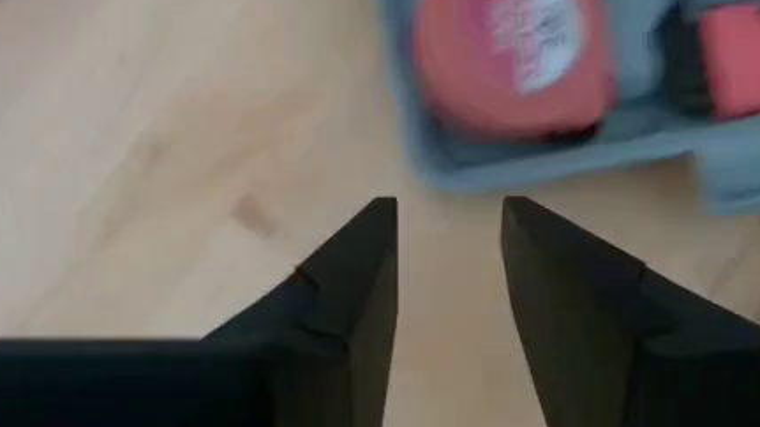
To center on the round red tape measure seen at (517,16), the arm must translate right.
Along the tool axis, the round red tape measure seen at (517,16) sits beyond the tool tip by 8cm.
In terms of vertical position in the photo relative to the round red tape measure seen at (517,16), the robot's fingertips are further down.
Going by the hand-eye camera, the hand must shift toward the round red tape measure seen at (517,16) up.
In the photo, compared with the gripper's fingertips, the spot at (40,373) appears lower.
